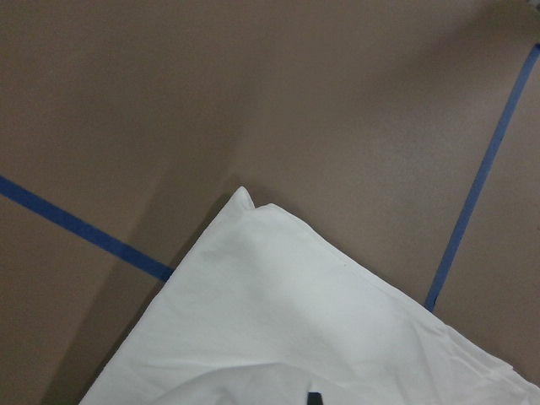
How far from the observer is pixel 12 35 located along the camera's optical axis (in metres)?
0.263

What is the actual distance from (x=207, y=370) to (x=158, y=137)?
166 millimetres

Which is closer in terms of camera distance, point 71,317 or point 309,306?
point 71,317

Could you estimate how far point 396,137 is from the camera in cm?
32.6

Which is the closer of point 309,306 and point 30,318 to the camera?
point 30,318

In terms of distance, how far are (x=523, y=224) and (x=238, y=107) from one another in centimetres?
27.2

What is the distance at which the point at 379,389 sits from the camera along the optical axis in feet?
0.980

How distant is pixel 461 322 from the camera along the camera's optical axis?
32.3 cm

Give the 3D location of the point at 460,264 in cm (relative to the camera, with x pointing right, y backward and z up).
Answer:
(15.9, -32.9, -5.0)

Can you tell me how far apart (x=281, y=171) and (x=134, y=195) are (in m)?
0.108

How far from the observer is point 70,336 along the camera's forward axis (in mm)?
253

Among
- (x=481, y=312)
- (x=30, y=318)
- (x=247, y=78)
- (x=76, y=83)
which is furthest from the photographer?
(x=481, y=312)

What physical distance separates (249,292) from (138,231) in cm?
8.8

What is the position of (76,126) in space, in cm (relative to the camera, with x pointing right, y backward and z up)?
(-13.2, -26.7, 5.3)

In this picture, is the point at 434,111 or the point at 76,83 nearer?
the point at 76,83

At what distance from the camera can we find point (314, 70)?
0.314m

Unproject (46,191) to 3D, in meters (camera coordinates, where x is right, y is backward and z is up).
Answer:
(-0.148, -0.259, 0.008)

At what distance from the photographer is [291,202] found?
0.298 meters

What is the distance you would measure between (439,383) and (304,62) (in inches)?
10.90

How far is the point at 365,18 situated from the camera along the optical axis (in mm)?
330

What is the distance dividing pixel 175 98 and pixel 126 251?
114mm

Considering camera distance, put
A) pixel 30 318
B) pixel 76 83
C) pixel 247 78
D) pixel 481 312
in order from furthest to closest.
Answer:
pixel 481 312
pixel 247 78
pixel 76 83
pixel 30 318

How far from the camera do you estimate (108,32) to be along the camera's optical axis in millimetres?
279
